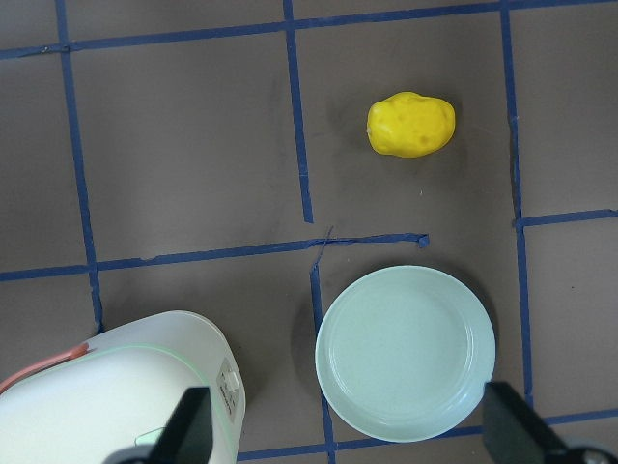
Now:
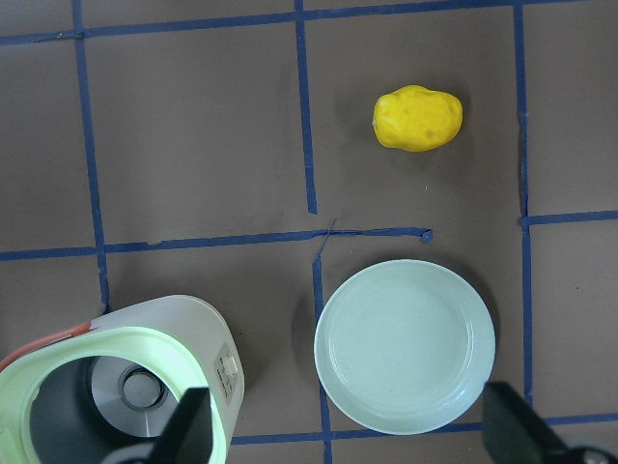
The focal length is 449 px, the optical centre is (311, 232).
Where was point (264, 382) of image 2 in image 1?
[265, 395]
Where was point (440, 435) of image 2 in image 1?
[443, 440]
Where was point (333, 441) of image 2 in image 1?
[337, 452]
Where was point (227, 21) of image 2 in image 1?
[216, 32]
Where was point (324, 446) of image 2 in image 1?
[328, 457]
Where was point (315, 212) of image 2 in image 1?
[311, 221]
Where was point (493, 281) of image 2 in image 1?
[491, 284]
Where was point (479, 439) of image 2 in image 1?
[480, 442]
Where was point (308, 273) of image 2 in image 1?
[306, 282]
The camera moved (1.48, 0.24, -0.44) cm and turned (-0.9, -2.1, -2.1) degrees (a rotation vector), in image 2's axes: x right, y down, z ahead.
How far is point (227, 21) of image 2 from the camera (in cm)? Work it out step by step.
Same point in image 1: (216, 32)
Lens distortion: small
Without the rotation = (216, 32) rotated by (0.9, 2.1, 2.1) degrees = (240, 22)
Disparity in x = 240 - 227 = 13 px
Pixels from centre = 240 - 311 = -71 px
Depth = (focal length * move right - pixels from centre * move ahead) / disparity = (449 * 1.48 - (-71) * (-0.44)) / 13 = (664.52 - 31.24) / 13 = 633.28 / 13 = 48.7 cm
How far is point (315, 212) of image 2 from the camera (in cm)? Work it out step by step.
Same point in image 1: (311, 221)
Lens distortion: small
Without the rotation = (311, 221) rotated by (0.9, 2.1, 2.1) degrees = (328, 214)
Disparity in x = 328 - 315 = 13 px
Pixels from centre = 328 - 311 = 17 px
Depth = (focal length * move right - pixels from centre * move ahead) / disparity = (449 * 1.48 - 17 * (-0.44)) / 13 = (664.52 - (-7.48)) / 13 = 672 / 13 = 51.7 cm
